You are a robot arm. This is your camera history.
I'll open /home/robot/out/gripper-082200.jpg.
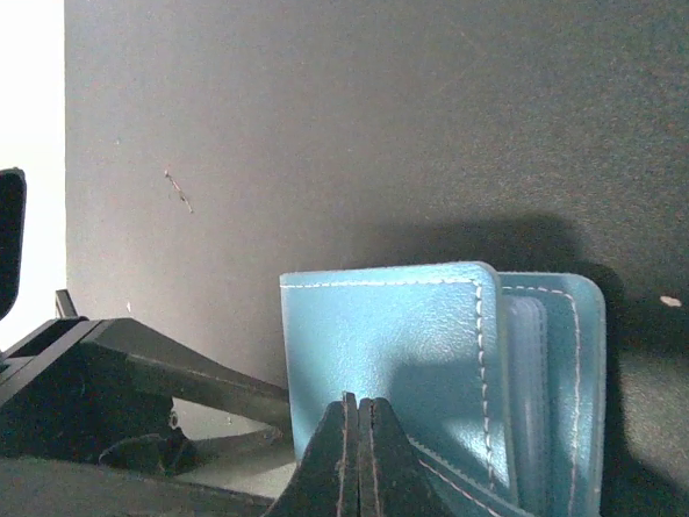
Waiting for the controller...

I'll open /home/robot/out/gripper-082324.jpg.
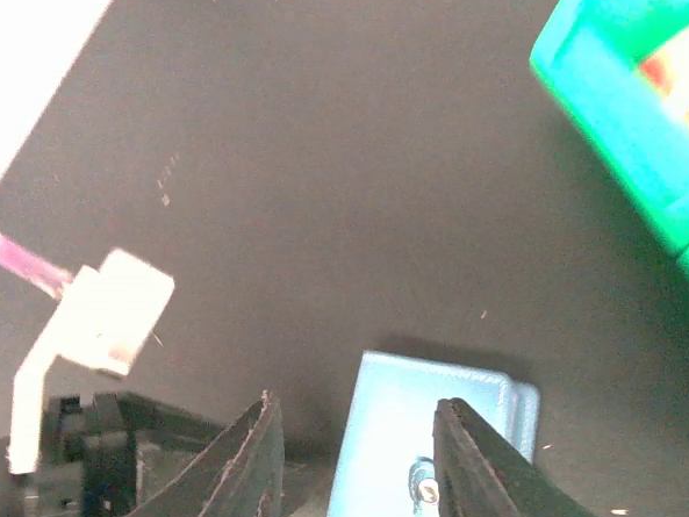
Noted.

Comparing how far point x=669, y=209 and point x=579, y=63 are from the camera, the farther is point x=579, y=63.
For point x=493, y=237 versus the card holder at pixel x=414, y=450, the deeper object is point x=493, y=237.
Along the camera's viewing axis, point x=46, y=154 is 47.3 cm out.
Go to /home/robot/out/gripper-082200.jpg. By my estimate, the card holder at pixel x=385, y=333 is 9.7 cm from the camera.
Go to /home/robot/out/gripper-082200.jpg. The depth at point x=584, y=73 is 7.7 cm.
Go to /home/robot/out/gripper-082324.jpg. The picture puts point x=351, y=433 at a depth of 20.5 cm.
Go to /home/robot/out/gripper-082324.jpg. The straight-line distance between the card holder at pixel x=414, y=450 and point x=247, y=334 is 12.7 cm.
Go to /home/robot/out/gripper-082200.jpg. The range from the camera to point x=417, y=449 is 8.9 cm.
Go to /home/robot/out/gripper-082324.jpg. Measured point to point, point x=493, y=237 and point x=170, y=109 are 31.1 cm apart.
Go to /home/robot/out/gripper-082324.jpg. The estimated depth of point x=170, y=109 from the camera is 40.2 cm.
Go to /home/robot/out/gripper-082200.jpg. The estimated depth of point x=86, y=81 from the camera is 37.7 cm.
